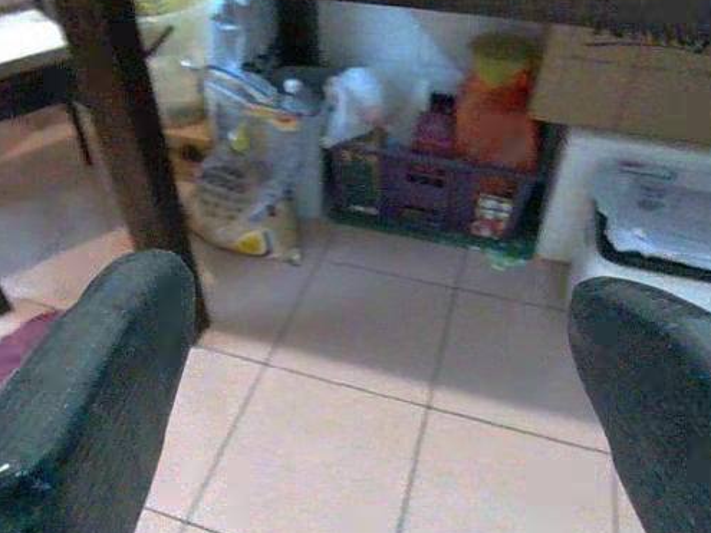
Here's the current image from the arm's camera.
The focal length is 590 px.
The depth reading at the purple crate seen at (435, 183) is one hundred thirteen centimetres.
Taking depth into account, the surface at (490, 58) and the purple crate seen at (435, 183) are twenty-five centimetres apart.
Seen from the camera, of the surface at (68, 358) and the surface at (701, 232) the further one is the surface at (701, 232).
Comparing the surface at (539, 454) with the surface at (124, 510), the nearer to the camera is the surface at (124, 510).
